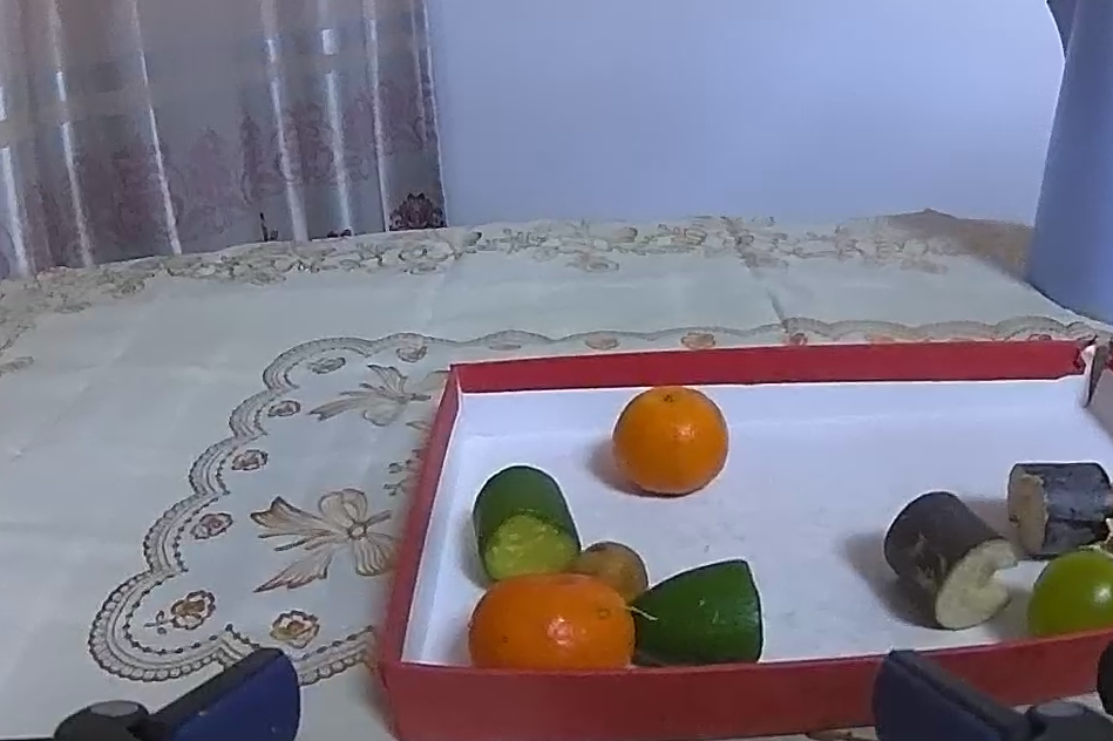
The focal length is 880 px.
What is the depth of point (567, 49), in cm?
120.1
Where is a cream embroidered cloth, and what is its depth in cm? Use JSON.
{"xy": [100, 481], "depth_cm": 36.5}
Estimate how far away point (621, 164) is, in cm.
125.7
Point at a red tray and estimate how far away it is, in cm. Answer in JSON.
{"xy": [836, 434], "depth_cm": 37.6}
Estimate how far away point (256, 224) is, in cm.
110.0
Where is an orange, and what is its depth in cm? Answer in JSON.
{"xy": [673, 434], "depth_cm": 31.9}
